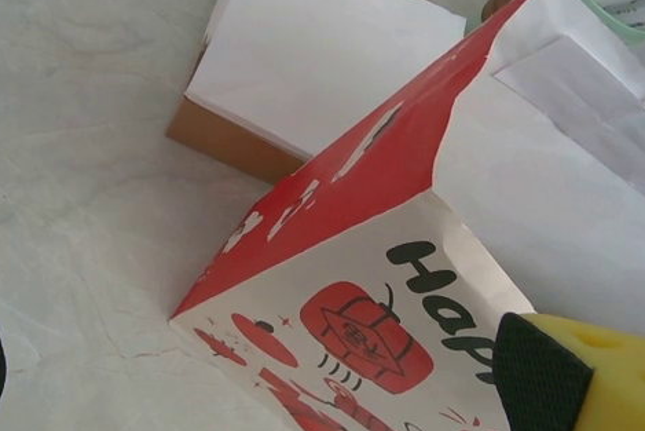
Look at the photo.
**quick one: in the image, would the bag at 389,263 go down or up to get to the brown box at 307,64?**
up

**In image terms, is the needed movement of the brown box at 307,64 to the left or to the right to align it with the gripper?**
left

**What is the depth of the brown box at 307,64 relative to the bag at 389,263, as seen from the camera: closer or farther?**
farther

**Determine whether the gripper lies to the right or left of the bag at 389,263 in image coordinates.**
left

